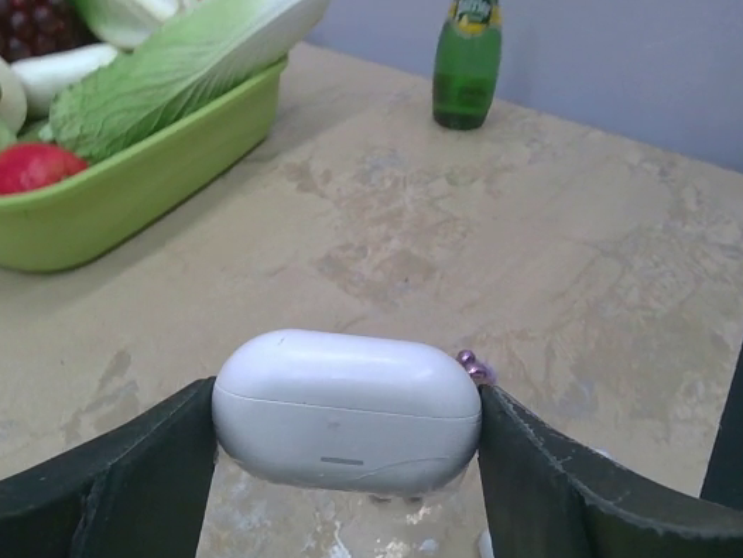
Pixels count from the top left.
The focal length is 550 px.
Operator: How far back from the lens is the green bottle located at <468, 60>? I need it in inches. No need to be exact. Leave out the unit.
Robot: 22
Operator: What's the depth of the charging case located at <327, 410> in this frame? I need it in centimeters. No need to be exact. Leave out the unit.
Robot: 13
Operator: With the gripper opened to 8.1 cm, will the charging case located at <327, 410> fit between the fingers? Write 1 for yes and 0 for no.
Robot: 1
